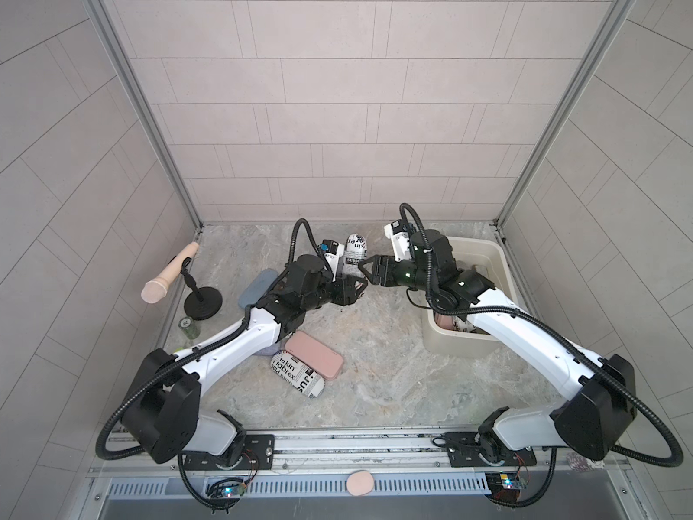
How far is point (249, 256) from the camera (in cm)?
112.5
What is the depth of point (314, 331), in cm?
94.0
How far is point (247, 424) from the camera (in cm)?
78.2
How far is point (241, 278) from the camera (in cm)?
106.2
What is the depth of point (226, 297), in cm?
100.7
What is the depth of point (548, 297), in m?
0.987
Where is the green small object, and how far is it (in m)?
(190, 327), 0.873 m
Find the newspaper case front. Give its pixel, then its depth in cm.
(309, 383), 81.3 cm
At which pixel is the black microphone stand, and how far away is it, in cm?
(200, 304), 96.5 cm
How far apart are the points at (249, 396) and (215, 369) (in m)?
0.415
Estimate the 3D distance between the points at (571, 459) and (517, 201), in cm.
78.7
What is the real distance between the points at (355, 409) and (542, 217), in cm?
81.9
